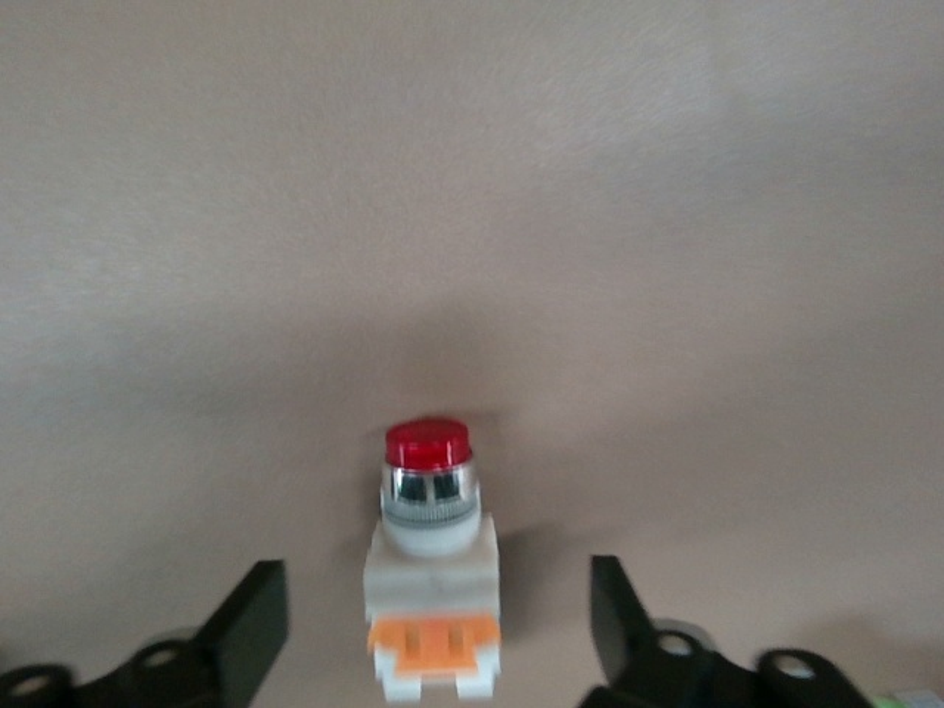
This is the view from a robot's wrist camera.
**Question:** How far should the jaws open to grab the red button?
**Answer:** Width-wise, the red button comes in at 22 mm.

